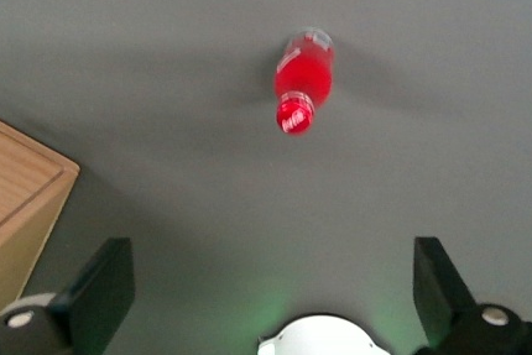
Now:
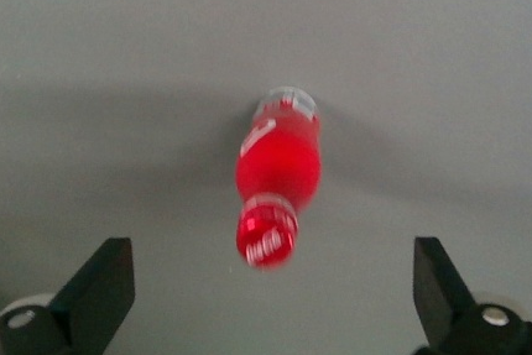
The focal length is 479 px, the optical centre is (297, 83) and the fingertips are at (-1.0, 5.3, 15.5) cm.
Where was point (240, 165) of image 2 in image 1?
[277, 77]
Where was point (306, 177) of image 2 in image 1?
[322, 85]
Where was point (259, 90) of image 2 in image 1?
[289, 31]
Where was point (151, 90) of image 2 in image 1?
[210, 33]
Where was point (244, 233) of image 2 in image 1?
[280, 113]
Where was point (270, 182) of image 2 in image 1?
[297, 86]
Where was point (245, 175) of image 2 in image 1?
[280, 82]
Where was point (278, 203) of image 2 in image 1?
[302, 96]
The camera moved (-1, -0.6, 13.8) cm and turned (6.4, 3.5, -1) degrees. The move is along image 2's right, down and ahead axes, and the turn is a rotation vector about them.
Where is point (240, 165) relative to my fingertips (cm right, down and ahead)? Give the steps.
In image 1: (277, 77)
Lens distortion: small
Without the rotation = (277, 77) rotated by (-6.4, -3.5, 1) degrees = (247, 130)
Shift in y = 130 - 165 = -35 px
Pixels from centre = 130 - 83 = 47 px
Depth = (focal length · move down - pixels from centre · move ahead) / shift = (479 · (-0.6) - 47 · 13.8) / (-35) = (-287.4 - 648.6) / (-35) = -936 / (-35) = 26.7 cm
Right of the camera = (x - centre x) · depth / focal length = (240 - 297) · 26.7 / 479 = -3.2 cm
Down from the camera = (y - centre y) · depth / focal length = (165 - 83) · 26.7 / 479 = 4.6 cm
From the fingertips = (right, down, depth) - fingertips = (-3.2, 4.6, 26.7) - (-1.0, 5.3, 15.5) = (-2.2, -0.7, 11.2) cm
Between the fingers? no
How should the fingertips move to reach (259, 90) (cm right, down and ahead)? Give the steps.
In image 1: (289, 31)
Lens distortion: small
Without the rotation = (289, 31) rotated by (-6.4, -3.5, 1) degrees = (260, 84)
Shift in y = 84 - 90 = -6 px, too small to triangulate
Estimated depth ≈ 38.6 cm
Right of the camera = (x - centre x) · depth / focal length = (259 - 297) · 38.6 / 479 = -3.1 cm
Down from the camera = (y - centre y) · depth / focal length = (90 - 83) · 38.6 / 479 = 0.6 cm
From the fingertips = (right, down, depth) - fingertips = (-3.1, 0.6, 38.6) - (-1.0, 5.3, 15.5) = (-2.1, -4.7, 23.1) cm
Between the fingers? no
